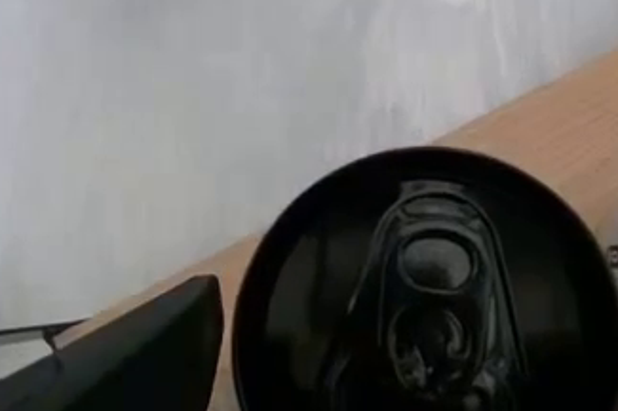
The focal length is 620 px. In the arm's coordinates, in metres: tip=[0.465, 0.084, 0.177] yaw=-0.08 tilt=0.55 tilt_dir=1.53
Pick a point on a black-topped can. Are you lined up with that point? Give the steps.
Black-topped can: at (423, 343)
Going straight down, the gripper lands at: (422, 315)
Offset right in the picture ~ -0.001 m
Offset up in the picture ~ -0.004 m
Picture right, in the arm's axes = (cos(yaw), sin(yaw)) = (cos(-0.08), sin(-0.08)) = (0.997, -0.080)
Picture up, in the arm's axes = (-sin(yaw), cos(yaw)) = (0.080, 0.997)
Move = offset right * picture right + offset up * picture up = -0.001 * (0.997, -0.080) + (-0.004) * (0.080, 0.997) = (-0.001, -0.004) m
Goal = tip + move = (0.465, 0.084) + (-0.001, -0.004) = (0.464, 0.080) m
Length of the move = sqrt((-0.001)**2 + (-0.004)**2) = 0.004 m
Lined up (within 0.02 m)? 0.004 < 0.02, so yes
